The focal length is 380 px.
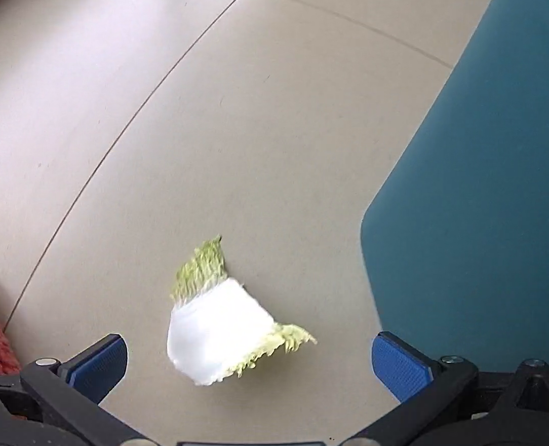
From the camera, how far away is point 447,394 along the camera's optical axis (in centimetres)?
8.0

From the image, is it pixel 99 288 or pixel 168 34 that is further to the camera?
pixel 168 34

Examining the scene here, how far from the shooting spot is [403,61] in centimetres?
47.3

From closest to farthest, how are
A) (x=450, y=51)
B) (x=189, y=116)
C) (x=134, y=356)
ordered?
(x=134, y=356) < (x=189, y=116) < (x=450, y=51)

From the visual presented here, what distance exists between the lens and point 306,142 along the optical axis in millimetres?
390

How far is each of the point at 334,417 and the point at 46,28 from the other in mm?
615

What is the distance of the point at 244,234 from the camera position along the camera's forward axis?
34.2 cm

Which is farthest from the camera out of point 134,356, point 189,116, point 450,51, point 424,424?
point 450,51

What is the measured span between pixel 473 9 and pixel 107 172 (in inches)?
28.59

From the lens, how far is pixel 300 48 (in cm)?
45.2

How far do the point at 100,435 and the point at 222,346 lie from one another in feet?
0.723

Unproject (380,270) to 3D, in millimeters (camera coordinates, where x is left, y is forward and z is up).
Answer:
(-87, 303, -38)

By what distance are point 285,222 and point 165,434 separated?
0.708 ft

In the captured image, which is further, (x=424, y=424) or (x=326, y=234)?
(x=326, y=234)

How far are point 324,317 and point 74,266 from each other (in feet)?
0.751

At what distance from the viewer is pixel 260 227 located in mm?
346

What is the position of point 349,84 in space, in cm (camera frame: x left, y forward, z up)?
(-9.1, 43.4, 16.8)

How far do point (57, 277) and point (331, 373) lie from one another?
259 millimetres

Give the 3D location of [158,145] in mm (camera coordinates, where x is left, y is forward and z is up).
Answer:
(117, 370, 80)

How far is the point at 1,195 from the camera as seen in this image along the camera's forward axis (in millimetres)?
329

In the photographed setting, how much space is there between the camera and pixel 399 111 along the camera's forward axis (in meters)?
0.428

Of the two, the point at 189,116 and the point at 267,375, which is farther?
the point at 189,116

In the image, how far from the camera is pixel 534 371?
3.28 inches
